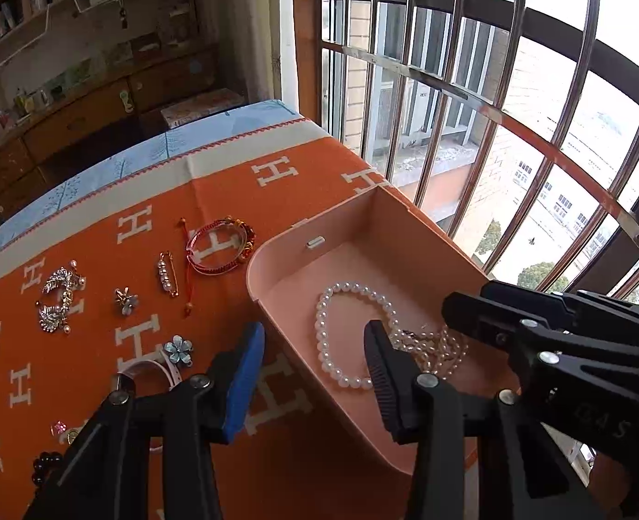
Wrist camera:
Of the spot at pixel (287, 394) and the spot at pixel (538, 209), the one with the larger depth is the spot at pixel (538, 209).
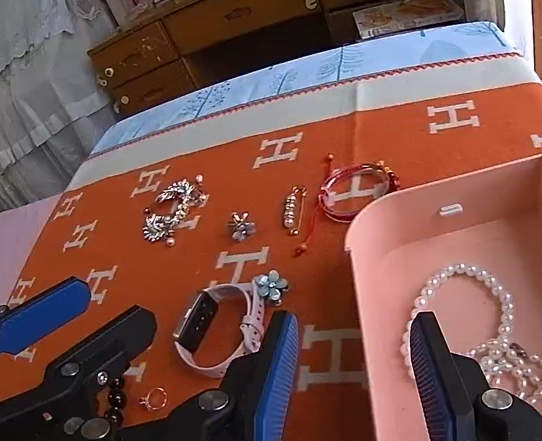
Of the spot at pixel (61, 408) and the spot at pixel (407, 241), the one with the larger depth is the spot at pixel (407, 241).
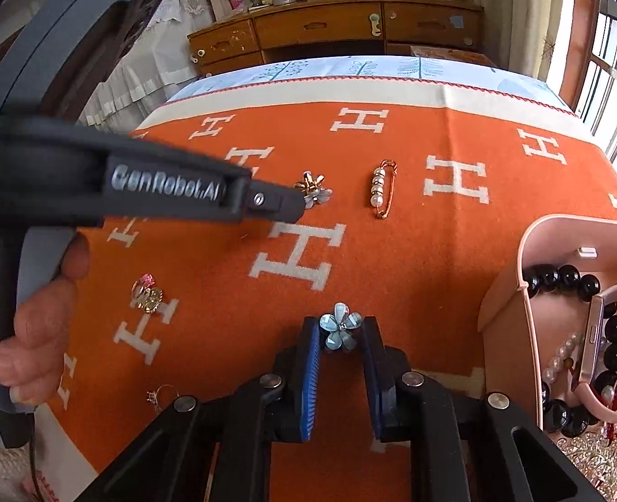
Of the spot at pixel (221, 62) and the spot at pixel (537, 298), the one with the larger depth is the spot at pixel (221, 62).
